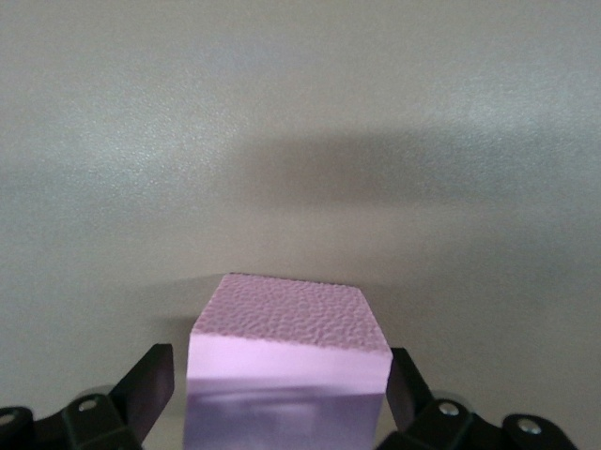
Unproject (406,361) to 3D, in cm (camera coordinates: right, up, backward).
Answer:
(3.9, -5.0, -13.6)

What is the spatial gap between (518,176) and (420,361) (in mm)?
96

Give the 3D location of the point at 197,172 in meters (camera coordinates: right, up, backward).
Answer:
(-0.045, 0.024, -0.156)

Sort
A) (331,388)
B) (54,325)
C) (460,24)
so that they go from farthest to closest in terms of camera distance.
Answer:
(54,325)
(460,24)
(331,388)

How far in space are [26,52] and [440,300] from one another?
205 millimetres

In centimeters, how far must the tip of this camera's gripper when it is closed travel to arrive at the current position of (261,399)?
5.7

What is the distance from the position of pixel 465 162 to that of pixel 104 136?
6.06 inches

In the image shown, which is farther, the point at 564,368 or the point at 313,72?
the point at 564,368

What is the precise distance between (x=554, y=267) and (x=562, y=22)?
0.104 m

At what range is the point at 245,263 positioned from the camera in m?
0.163

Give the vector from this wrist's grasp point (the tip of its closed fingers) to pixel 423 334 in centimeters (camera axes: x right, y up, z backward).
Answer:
(6.7, 1.3, -0.7)

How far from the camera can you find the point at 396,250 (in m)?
0.163

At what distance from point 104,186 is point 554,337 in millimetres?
218

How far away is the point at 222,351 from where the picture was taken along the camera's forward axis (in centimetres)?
10.6

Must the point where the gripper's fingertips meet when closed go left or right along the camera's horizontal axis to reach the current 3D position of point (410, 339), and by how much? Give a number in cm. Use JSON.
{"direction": "right", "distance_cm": 6.1}

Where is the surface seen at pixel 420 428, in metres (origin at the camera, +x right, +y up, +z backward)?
(0.030, -0.051, -0.092)

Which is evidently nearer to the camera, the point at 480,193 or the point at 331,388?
the point at 331,388

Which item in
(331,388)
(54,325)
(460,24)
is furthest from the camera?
(54,325)

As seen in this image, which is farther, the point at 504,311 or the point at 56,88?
the point at 504,311

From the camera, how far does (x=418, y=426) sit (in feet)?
0.310

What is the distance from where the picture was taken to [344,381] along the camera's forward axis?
0.352ft

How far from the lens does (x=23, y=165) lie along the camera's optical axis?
0.154 m

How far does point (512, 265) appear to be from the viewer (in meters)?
0.166

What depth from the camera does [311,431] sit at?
0.110 m

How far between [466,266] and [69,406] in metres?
0.158

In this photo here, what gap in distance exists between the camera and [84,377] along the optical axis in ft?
0.565

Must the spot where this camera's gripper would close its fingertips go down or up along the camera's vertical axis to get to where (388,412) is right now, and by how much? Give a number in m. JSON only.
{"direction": "down", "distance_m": 0.029}
